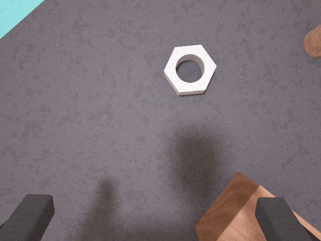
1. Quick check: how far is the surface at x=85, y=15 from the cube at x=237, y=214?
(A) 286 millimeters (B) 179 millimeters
B
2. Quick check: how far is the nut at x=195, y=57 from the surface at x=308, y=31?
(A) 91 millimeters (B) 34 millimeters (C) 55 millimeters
A
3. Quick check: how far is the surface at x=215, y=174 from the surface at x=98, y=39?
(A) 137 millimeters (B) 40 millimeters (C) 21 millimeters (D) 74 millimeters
A
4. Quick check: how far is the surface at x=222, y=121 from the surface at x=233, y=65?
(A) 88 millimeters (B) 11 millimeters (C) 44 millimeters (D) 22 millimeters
C
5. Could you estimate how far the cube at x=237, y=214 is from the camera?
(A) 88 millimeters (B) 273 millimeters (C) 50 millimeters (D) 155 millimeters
D
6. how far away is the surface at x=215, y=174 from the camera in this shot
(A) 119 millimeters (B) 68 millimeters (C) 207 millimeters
C
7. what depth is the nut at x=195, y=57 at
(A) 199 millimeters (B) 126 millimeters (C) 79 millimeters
A
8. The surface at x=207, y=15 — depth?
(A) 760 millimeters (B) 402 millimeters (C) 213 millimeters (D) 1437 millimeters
C
